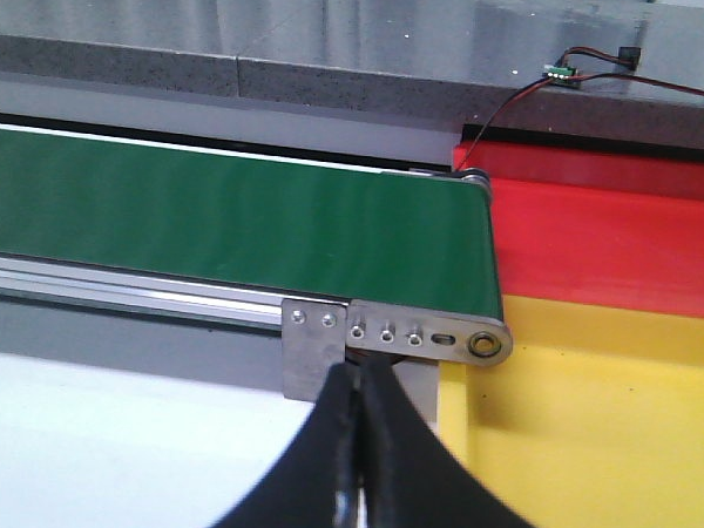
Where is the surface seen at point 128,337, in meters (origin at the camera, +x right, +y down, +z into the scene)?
(-0.137, 0.045, 0.358)

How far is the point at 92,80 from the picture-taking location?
1.893ft

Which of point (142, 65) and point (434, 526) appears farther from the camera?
point (142, 65)

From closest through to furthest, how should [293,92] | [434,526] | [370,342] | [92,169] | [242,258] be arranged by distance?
[434,526], [370,342], [242,258], [92,169], [293,92]

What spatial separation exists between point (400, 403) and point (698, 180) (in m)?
0.56

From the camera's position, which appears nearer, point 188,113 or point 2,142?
point 2,142

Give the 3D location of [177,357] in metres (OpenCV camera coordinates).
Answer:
(-0.104, 0.055, 0.347)

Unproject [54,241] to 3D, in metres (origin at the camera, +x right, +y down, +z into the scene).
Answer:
(-0.161, -0.013, 0.316)

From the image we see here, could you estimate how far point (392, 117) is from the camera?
566 mm

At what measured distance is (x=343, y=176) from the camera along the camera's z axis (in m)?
0.40

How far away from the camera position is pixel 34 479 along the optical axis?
277 mm

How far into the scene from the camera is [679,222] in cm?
51.3

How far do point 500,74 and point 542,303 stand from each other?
0.901ft

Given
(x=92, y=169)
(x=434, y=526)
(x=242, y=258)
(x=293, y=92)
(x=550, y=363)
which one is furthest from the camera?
(x=293, y=92)

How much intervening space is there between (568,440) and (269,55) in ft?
1.40

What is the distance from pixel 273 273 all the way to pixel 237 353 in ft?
0.25

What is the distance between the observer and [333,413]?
92 mm

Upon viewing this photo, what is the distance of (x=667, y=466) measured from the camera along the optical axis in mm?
297

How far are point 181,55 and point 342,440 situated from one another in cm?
53.6

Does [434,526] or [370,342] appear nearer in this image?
[434,526]

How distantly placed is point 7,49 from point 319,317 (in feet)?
1.60

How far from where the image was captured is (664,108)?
0.50m

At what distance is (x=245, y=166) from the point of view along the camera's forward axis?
0.41 m
